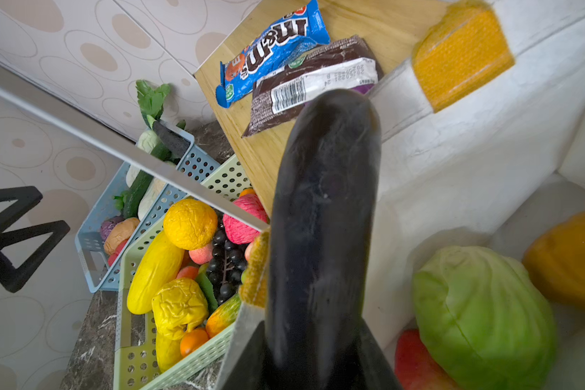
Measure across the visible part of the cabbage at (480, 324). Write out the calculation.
Real size ~ 8.5 cm
Endpoints: (433, 358), (535, 287)
Apparent size = sqrt((535 - 433)**2 + (358 - 287)**2) = 124 px
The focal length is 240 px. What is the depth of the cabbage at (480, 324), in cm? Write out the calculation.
Depth = focal length * real size / apparent size = 240 * 8.5 / 124 = 16.5 cm
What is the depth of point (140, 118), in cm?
62.6
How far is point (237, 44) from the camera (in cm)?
31.0
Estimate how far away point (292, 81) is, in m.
0.188
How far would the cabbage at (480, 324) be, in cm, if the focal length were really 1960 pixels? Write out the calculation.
Depth = focal length * real size / apparent size = 1960 * 8.5 / 124 = 134.4 cm
